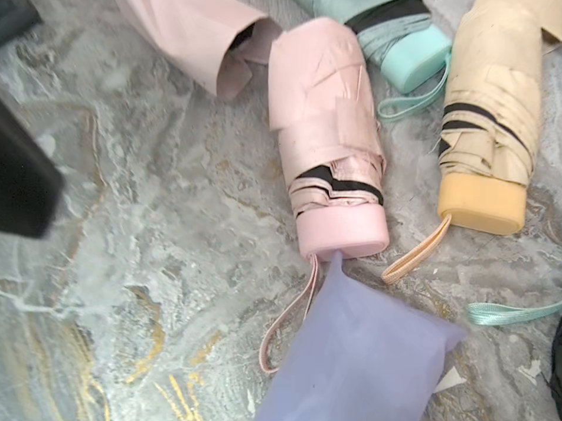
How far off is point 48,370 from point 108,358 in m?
0.03

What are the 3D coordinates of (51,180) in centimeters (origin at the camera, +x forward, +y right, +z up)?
(9.7, -4.7, 0.5)

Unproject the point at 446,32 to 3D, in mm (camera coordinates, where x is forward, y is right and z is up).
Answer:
(325, 140, 139)

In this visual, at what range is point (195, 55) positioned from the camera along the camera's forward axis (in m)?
0.30

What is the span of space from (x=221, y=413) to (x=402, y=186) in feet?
0.57

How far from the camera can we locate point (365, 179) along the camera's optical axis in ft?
0.78

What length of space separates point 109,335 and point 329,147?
0.533 feet

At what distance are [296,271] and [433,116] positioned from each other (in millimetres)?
151

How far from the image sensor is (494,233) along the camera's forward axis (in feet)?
0.78

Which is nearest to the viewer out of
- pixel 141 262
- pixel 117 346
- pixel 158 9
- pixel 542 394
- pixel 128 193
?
pixel 542 394

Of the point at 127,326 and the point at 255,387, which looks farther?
the point at 127,326

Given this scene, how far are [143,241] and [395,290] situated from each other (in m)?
0.16

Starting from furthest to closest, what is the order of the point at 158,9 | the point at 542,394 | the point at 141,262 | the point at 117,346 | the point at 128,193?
1. the point at 158,9
2. the point at 128,193
3. the point at 141,262
4. the point at 117,346
5. the point at 542,394

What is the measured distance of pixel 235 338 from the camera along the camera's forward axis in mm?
236

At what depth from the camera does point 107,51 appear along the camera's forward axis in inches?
13.87

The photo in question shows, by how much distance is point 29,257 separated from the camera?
0.28m

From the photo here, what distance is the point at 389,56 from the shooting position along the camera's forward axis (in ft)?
0.96

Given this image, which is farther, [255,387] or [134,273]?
[134,273]

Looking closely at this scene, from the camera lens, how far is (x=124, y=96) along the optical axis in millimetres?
329

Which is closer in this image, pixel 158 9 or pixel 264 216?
pixel 264 216

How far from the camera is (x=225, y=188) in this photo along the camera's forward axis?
0.930 ft

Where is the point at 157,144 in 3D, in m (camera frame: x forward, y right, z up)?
(0.307, -0.081, 0.041)

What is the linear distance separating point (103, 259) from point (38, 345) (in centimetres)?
5.5
